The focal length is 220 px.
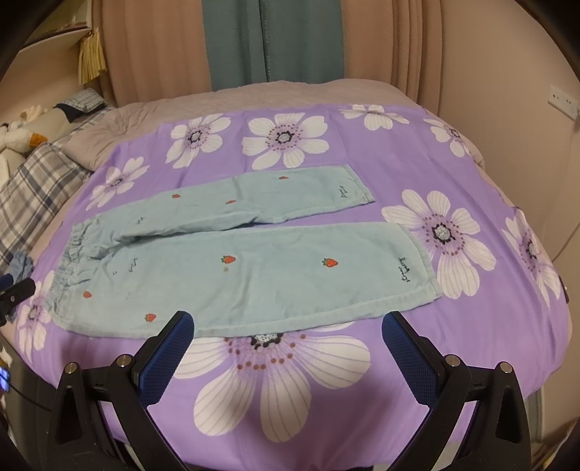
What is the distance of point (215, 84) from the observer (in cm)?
104.4

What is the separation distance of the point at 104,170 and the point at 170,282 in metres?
0.633

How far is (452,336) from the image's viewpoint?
0.203 m

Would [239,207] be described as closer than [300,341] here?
No

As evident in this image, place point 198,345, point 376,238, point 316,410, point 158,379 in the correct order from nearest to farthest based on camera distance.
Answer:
point 158,379 < point 316,410 < point 198,345 < point 376,238

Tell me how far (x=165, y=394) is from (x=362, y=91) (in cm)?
120.7

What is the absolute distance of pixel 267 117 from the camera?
558 millimetres

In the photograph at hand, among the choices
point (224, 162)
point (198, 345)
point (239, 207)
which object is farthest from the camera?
point (224, 162)

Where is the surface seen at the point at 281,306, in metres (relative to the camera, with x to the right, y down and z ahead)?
(-0.010, 0.067, 0.254)

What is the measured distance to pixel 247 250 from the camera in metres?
0.316

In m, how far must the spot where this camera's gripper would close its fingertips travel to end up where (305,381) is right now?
0.119

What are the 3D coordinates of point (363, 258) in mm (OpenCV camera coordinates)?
(100, 13, 292)

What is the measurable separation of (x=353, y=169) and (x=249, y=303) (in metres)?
0.363

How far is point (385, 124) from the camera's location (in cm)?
51.8

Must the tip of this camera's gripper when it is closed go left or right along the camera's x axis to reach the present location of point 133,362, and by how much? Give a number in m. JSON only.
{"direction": "left", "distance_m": 0.059}

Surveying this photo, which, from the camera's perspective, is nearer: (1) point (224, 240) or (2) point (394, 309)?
(2) point (394, 309)

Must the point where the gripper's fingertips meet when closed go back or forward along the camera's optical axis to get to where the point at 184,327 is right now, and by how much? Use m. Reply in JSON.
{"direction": "back", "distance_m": 0.034}

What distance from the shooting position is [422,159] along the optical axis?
0.468 metres

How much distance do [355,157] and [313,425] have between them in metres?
0.519

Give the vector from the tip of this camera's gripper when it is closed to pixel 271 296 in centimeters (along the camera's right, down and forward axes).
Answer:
(-2.3, 2.1, 13.5)

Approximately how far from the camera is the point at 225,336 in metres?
0.232

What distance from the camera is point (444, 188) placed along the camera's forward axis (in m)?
0.400

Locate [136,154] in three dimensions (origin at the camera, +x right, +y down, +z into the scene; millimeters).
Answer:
(-545, -336, 606)

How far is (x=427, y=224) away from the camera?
1.092ft

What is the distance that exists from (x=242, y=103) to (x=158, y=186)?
56.5 cm

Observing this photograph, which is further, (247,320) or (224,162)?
(224,162)

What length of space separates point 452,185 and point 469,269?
9.86 inches
